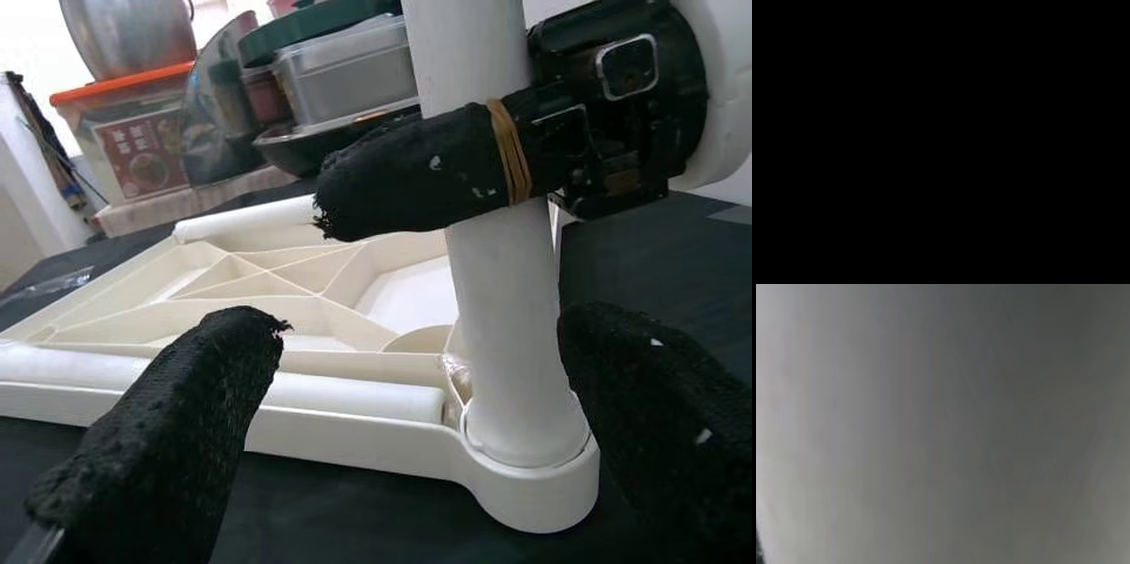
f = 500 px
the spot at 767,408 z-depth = 5.8 cm.
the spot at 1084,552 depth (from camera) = 6.5 cm.
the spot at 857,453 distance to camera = 5.7 cm.
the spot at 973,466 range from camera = 5.7 cm.
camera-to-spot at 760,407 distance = 5.9 cm.
